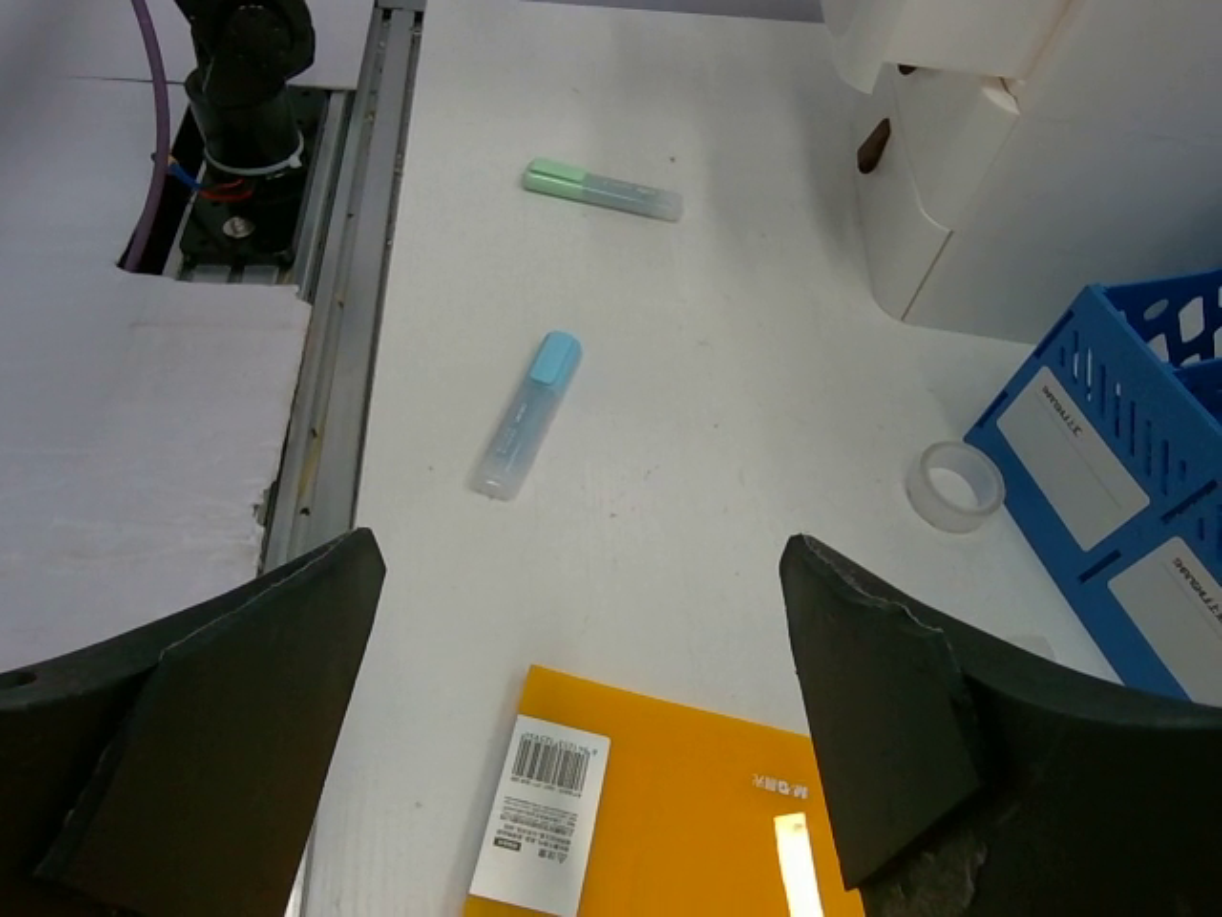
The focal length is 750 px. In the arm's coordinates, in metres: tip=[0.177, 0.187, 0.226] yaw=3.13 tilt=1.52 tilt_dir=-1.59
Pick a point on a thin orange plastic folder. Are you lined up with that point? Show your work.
Thin orange plastic folder: at (707, 822)
Where the gripper would land, going straight down: (533, 792)
Gap right in the image ≈ 0.075 m
Gap up in the image ≈ -0.007 m
Image right, in the arm's axes = (cos(yaw), sin(yaw)) = (cos(3.13), sin(3.13)) = (-1.000, 0.012)
Image up, in the arm's axes = (-sin(yaw), cos(yaw)) = (-0.012, -1.000)
Move = gap right × image right + gap up × image up = 0.075 × (-1.000, 0.012) + (-0.007) × (-0.012, -1.000) = (-0.075, 0.008) m
Target = tip + move = (0.177, 0.187) + (-0.075, 0.008) = (0.102, 0.195) m
Distance to move = √((-0.075)² + 0.008²) = 0.075 m
Lined up (within 0.02 m)? 0.075 ≥ 0.02, so no
